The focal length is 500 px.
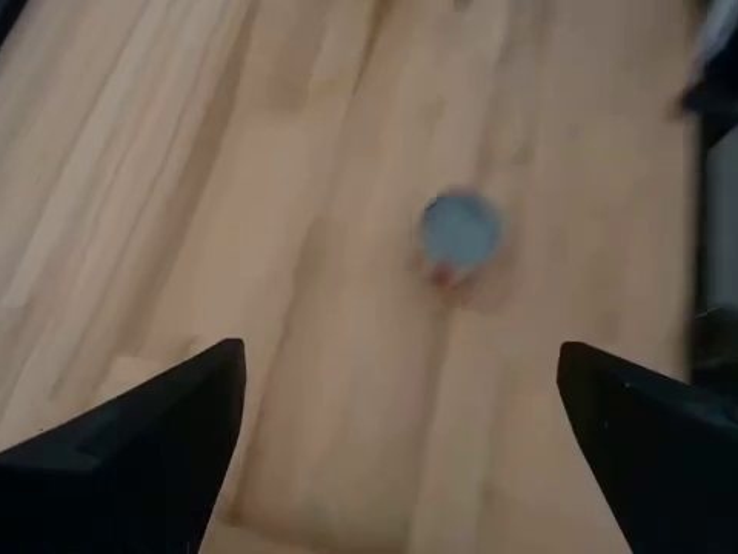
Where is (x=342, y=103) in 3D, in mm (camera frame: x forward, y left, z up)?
(517, 28, 179)

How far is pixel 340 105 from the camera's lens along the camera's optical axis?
0.516 meters

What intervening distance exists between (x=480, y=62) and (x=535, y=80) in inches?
2.45

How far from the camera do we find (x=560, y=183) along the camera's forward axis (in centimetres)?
48.8

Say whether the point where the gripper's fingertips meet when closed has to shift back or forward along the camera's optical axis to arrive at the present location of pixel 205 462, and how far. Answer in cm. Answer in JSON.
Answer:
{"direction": "back", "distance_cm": 2.4}

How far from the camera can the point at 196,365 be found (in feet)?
0.293

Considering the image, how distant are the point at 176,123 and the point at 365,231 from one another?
0.227 metres

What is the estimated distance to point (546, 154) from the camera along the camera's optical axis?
0.499 metres

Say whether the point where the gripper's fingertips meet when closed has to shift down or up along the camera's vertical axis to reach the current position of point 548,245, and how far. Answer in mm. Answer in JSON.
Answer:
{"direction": "up", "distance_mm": 50}

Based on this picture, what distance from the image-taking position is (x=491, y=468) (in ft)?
1.309

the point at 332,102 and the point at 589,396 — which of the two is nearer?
the point at 589,396

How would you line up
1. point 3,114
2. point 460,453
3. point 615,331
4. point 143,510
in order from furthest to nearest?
point 3,114
point 615,331
point 460,453
point 143,510

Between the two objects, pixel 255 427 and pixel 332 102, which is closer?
pixel 255 427

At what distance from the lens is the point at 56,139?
1.636 feet

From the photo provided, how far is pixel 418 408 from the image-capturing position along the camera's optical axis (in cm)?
41.4

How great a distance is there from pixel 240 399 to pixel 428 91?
1.582 ft

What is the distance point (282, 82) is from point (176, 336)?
0.931 ft

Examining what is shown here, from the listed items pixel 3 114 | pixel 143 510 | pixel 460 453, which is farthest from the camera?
pixel 3 114

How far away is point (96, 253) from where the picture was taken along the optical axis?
45.7 cm

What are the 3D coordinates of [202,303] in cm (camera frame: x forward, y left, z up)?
(44.2, 14.8, -2.4)

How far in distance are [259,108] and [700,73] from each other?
0.475m

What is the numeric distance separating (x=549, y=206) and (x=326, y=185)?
21.6cm

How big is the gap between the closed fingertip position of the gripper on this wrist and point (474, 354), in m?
0.334

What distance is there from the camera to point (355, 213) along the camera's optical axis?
474 millimetres

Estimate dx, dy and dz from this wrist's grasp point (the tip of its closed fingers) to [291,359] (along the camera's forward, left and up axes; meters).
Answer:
(0.317, 0.076, -0.050)

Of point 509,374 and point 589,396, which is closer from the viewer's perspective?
point 589,396

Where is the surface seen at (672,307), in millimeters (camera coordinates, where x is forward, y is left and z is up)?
(447, -274, -27)
